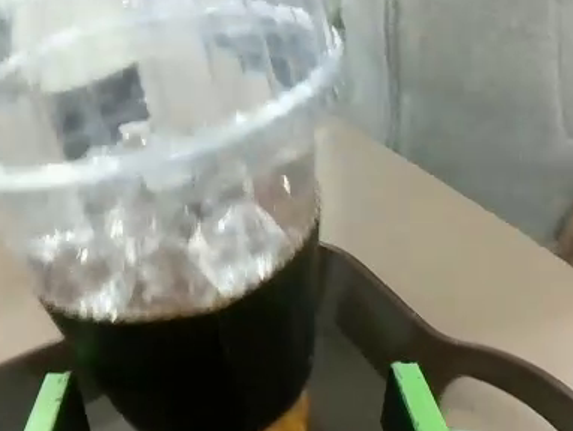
<question>How far do you reckon pixel (443, 77) is from pixel (466, 133) (millimetres)?</question>
<answer>49 millimetres.</answer>
<question>What's the distance to pixel (252, 216) from the camera position (millimetres)?</question>
<answer>99 millimetres.</answer>
<question>Estimate how far pixel (252, 216) lies from pixel (127, 409) in the physical scene. (Unit: millimetres)</question>
<answer>72 millimetres.</answer>
<question>How far off is pixel (190, 326) from pixel (557, 313) (millimetres)?</question>
<answer>192 millimetres.</answer>
<question>Pixel (190, 326) is less than 80 millimetres from camera, true? (yes/no)</question>
<answer>No.</answer>
<question>What's the depth of pixel (127, 409) in this frame (millimetres)?</question>
<answer>134 millimetres.</answer>
<question>How far from the camera would you say pixel (225, 338) is (millimetres)?</question>
<answer>112 millimetres.</answer>
